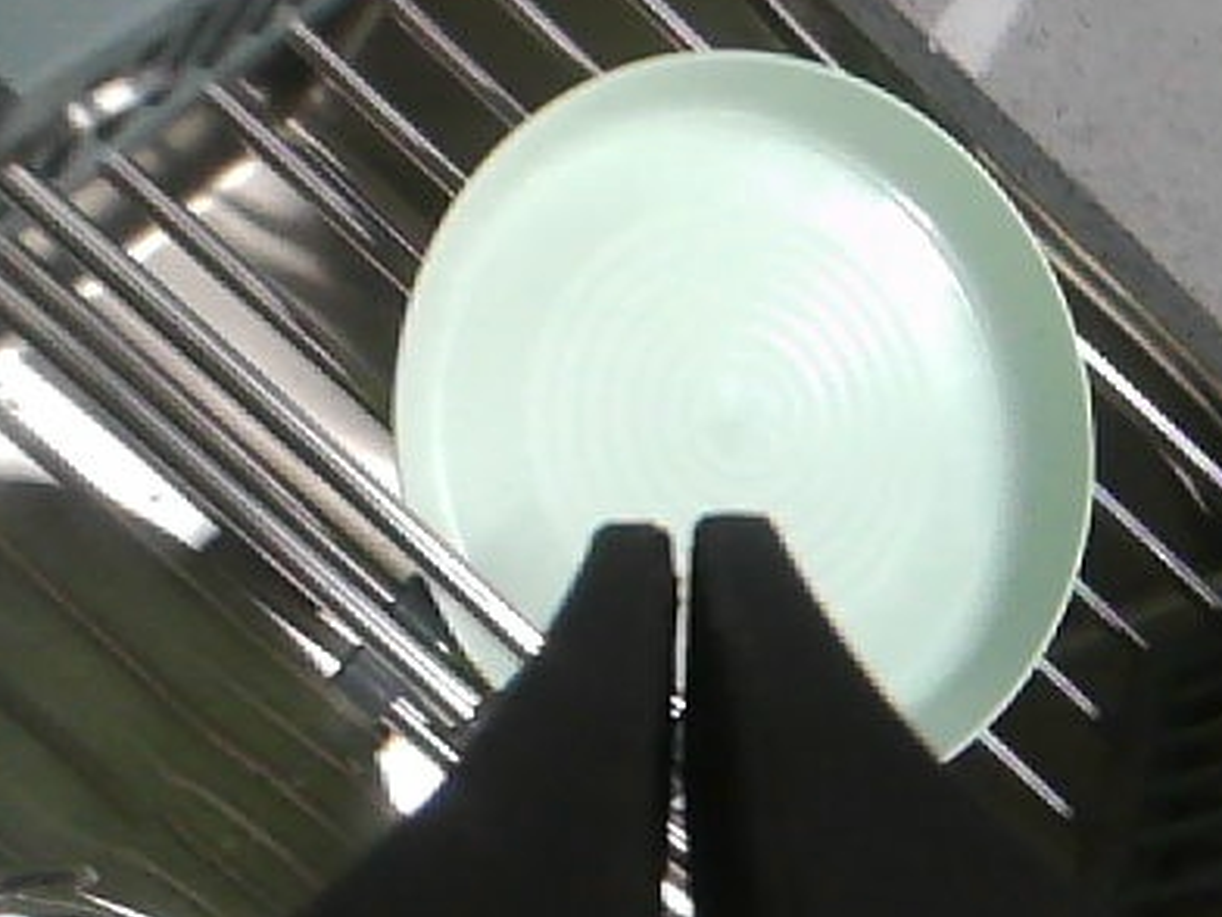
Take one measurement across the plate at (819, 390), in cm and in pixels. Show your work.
Physical span ≈ 17.9 cm
Opposite edges: (426, 262), (1090, 479)
Span in pixels = √((1090 - 426)² + (479 - 262)²) = 699 px
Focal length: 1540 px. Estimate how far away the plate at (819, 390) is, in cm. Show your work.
Distance = focal length × physical span / span in pixels = 1540 × 17.9 / 699 = 39.4 cm
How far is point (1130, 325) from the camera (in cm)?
46.0
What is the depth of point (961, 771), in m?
0.430
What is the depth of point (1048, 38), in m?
0.490
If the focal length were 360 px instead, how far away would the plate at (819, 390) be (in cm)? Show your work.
Distance = focal length × physical span / span in pixels = 360 × 17.9 / 699 = 9.2 cm
